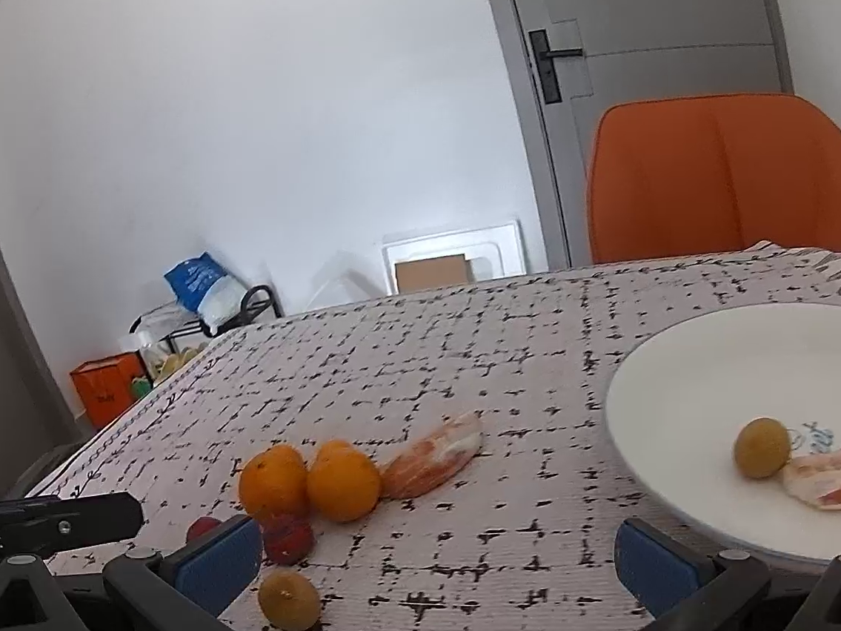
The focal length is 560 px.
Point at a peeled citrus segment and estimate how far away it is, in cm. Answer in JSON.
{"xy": [434, 455], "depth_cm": 28.0}
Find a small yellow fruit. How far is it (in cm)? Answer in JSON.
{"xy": [289, 600], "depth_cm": 20.6}
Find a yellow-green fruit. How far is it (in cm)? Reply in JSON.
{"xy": [762, 446], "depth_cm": 20.6}
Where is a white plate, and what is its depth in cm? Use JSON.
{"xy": [701, 374], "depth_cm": 27.3}
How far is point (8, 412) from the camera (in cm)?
211.6
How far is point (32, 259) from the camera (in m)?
2.174
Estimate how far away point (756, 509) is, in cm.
20.2
